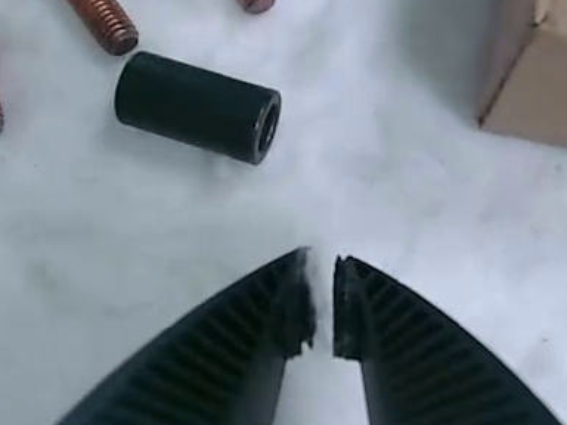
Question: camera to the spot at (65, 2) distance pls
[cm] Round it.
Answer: About 17cm

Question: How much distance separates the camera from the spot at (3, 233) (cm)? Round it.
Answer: About 16cm

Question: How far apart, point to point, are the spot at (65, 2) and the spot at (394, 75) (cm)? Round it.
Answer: About 8cm

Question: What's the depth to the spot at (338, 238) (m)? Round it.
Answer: About 0.16m

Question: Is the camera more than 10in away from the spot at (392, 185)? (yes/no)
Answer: No

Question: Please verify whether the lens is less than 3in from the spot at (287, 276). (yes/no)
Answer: No

